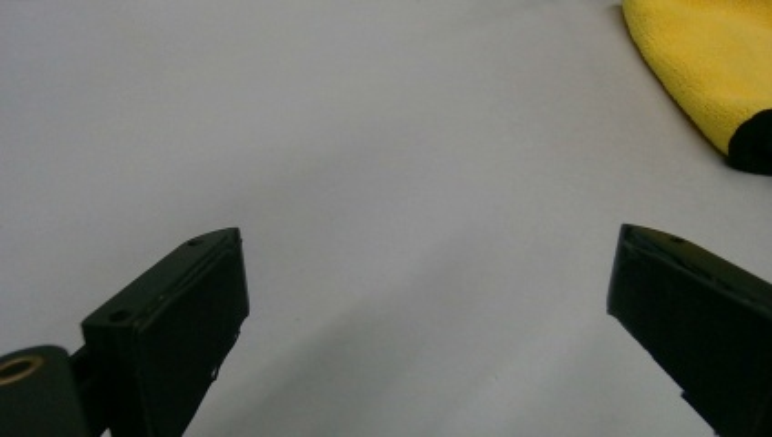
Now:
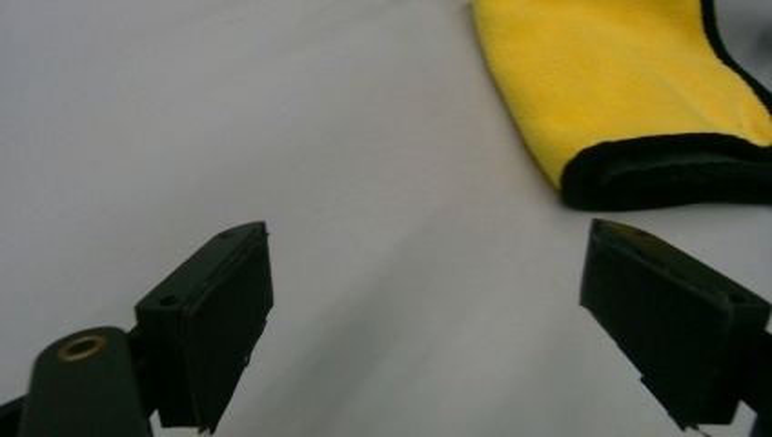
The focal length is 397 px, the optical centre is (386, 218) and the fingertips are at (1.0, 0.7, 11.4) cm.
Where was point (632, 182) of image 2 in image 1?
out of view
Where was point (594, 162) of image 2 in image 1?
[761, 129]
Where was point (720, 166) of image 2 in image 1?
out of view
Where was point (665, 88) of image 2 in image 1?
out of view
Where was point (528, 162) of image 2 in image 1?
[691, 131]
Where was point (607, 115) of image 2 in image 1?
[768, 91]
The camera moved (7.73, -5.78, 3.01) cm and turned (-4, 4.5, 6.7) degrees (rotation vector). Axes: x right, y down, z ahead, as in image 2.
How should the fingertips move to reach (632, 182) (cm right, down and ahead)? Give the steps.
Match in image 1: out of view, so can't triangulate
Depth by eye ≈ 18.9 cm
Right of the camera = (x - centre x) * depth / focal length = (632 - 386) * 18.9 / 397 = 11.7 cm
Down from the camera = (y - centre y) * depth / focal length = (182 - 218) * 18.9 / 397 = -1.7 cm
Offset = (right, down, depth) - fingertips = (11.7, -1.7, 18.9) - (1.0, 0.7, 11.4) = (10.7, -2.4, 7.5) cm
Between the fingers? no
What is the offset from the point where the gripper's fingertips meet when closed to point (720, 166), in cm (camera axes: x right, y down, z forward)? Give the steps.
Match in image 1: out of view, so can't triangulate
Depth by eye ≈ 19.3 cm
Right of the camera ≈ 16.4 cm
Down from the camera ≈ -2.6 cm
Offset = (right, down, depth) - fingertips = (16.4, -2.6, 19.3) - (1.0, 0.7, 11.4) = (15.4, -3.3, 7.9) cm
Between the fingers? no
